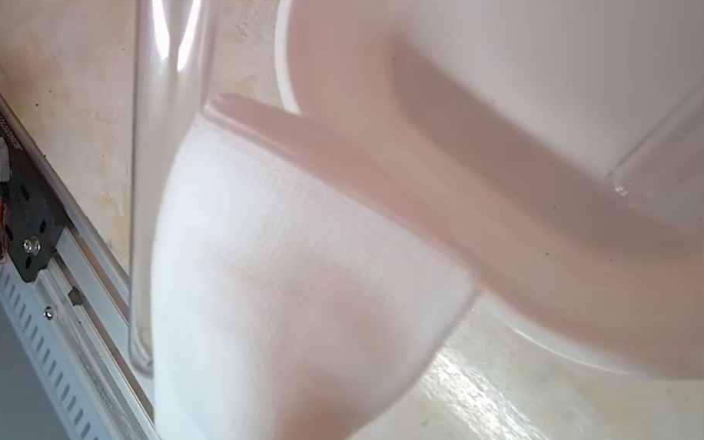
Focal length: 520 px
**Question:** hey which is further back, pixel x=88, y=243 or pixel x=664, y=239
**Answer:** Pixel x=88, y=243.

**Question:** Along the viewing direction, how far away is pixel x=620, y=358?
**Answer:** 5.7 in.

**Question:** Measure the straight-line distance from pixel x=579, y=74 to pixel x=620, y=358.
**Answer:** 3.9 in.

